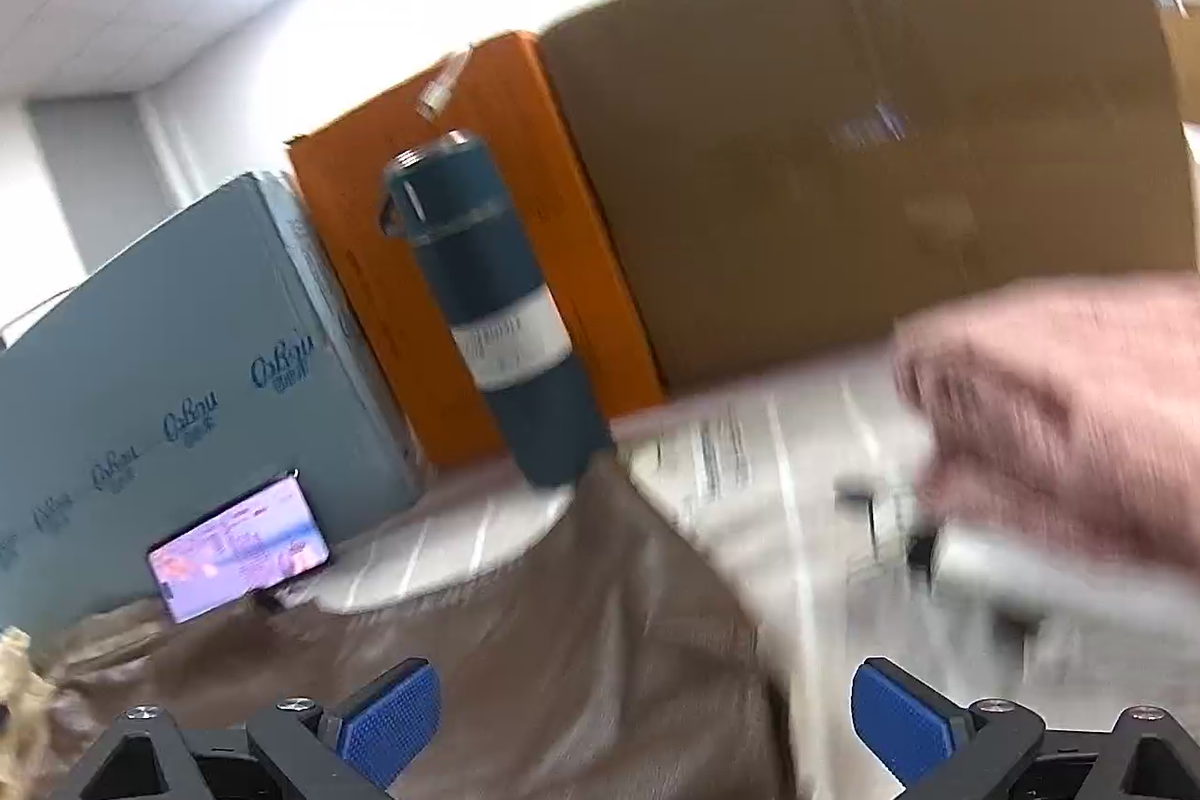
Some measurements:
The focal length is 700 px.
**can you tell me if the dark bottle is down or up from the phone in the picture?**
up

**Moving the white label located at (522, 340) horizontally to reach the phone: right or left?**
left

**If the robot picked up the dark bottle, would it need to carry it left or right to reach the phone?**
left

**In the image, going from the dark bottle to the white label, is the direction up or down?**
down

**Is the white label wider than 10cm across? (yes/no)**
no

